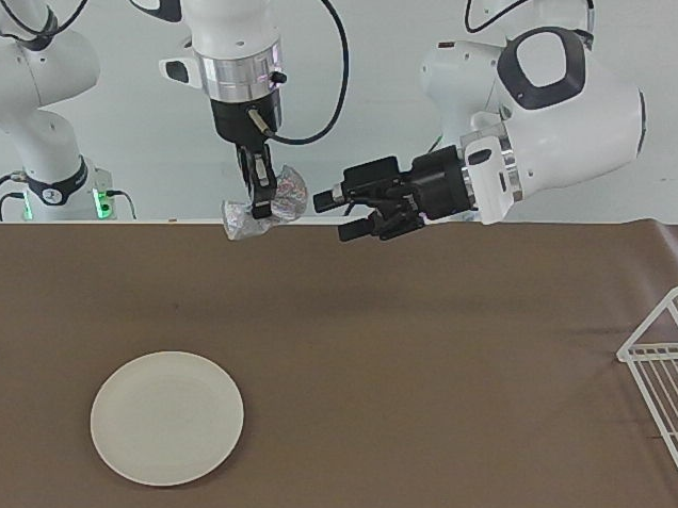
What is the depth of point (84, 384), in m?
1.030
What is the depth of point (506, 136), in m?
0.675
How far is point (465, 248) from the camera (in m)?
1.210
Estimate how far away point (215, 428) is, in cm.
98.1
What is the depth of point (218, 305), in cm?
113.1
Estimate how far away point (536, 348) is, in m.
1.082
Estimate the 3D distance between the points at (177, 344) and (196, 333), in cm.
3.8
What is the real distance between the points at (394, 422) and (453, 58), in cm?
64.0
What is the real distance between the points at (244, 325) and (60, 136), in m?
0.502
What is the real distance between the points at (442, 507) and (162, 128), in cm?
131.1
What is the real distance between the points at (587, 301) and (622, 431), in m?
0.258
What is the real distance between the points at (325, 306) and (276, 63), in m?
0.538
